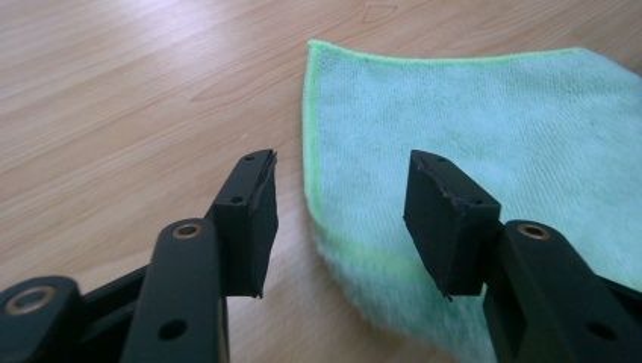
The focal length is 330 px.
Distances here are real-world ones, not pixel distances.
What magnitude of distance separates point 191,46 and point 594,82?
24.2cm

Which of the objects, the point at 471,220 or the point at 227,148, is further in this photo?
the point at 227,148

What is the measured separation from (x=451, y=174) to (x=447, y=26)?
0.588ft

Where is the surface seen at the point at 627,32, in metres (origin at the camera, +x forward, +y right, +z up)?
(0.237, 0.221, 0.108)

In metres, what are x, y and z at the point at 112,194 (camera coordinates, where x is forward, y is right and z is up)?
(0.156, -0.099, -0.006)

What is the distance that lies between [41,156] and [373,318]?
0.177 metres

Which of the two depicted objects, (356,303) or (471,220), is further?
(356,303)

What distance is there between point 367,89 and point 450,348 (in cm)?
13.6

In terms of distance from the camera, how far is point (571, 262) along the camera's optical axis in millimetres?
64

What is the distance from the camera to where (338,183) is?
16.0 cm

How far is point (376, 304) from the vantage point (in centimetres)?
12.6

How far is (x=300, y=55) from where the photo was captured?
8.07 inches

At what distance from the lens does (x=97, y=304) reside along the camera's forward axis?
6.5cm

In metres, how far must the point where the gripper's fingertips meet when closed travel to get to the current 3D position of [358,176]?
0.051

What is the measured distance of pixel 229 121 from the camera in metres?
0.179

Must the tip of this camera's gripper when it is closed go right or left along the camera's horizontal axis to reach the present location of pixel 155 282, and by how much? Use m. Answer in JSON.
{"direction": "left", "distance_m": 0.040}

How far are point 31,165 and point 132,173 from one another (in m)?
0.050

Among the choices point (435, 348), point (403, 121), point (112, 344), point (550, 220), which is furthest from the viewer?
point (403, 121)

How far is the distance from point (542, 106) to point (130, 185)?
0.227 metres

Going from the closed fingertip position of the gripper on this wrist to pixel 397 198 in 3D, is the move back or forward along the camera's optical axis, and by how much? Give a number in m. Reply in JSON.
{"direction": "forward", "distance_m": 0.040}

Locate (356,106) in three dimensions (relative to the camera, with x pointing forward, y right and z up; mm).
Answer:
(184, 20, 42)

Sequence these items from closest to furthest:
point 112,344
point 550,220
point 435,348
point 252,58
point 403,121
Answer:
point 112,344
point 435,348
point 550,220
point 403,121
point 252,58

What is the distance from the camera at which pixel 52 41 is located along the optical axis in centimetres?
19.8

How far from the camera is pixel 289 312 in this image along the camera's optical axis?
137mm

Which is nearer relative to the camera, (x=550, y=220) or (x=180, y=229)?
(x=180, y=229)

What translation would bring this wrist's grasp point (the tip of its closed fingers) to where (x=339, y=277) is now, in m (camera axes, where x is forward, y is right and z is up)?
(0.027, -0.002, -0.039)

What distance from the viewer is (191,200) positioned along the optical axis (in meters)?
0.157
